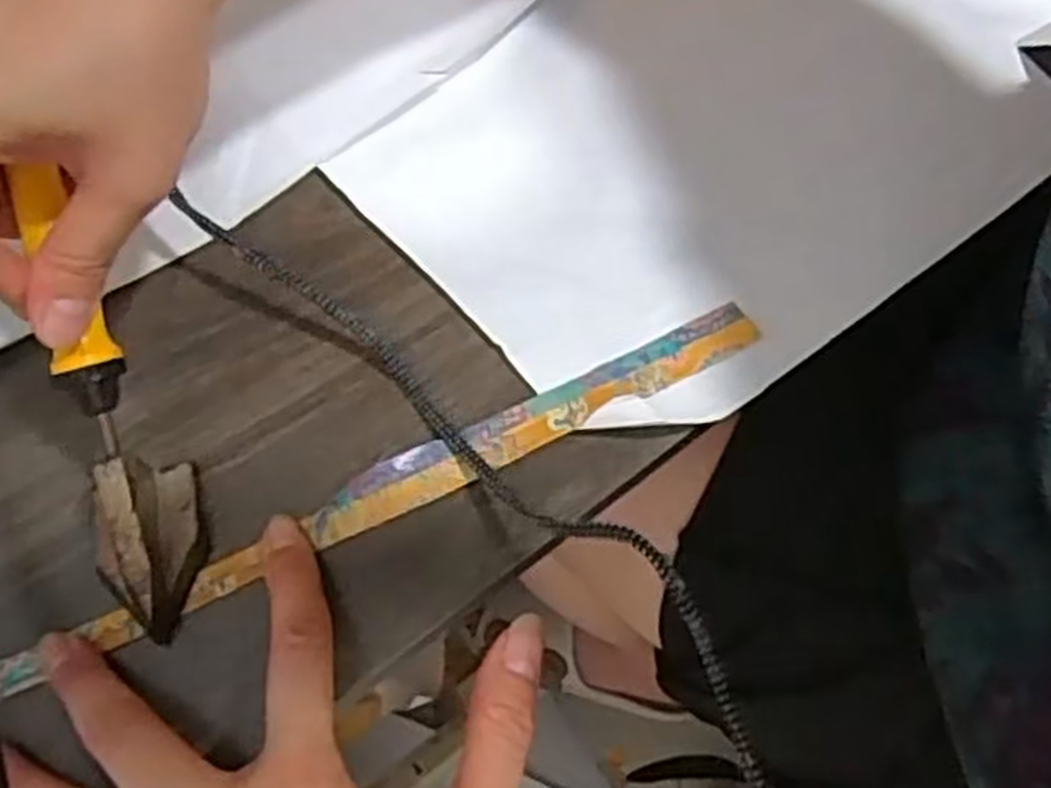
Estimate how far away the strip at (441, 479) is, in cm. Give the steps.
Edges: (81, 631), (754, 322)
Real span ≈ 25.2 cm
Span in pixels = √((754 - 81)² + (631 - 322)²) = 741 px
Focal length ≈ 980 px
Depth = focal length · real span / span in pixels = 980 · 25.2 / 741 = 33.3 cm
